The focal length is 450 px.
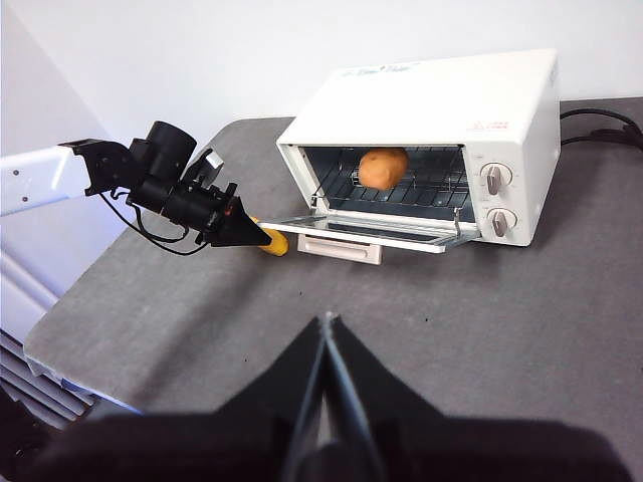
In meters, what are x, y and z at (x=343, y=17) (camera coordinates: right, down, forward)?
(0.027, -0.446, 0.913)

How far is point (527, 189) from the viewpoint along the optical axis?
0.56 meters

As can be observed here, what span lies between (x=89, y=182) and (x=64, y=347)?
0.43m

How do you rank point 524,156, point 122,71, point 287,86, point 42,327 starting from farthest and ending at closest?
1. point 122,71
2. point 287,86
3. point 42,327
4. point 524,156

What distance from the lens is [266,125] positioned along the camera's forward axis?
1.20 metres

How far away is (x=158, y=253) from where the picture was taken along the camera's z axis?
3.104ft

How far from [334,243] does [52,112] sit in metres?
1.26

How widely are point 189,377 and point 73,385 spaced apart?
0.23 meters

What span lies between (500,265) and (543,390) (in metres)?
0.19

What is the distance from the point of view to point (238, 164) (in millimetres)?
1100

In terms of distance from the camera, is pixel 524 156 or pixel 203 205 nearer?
pixel 524 156

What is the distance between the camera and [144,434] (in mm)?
54

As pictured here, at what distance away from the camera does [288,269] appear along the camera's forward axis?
784mm

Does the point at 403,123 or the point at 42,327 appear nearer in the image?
the point at 403,123

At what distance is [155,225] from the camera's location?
1028 mm

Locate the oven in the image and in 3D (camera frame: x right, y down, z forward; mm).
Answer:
(432,142), at (127, -121, 561)

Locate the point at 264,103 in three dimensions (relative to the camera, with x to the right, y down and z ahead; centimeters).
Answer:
(-17.1, -35.9, 119.6)

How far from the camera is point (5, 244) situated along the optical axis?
1435 mm
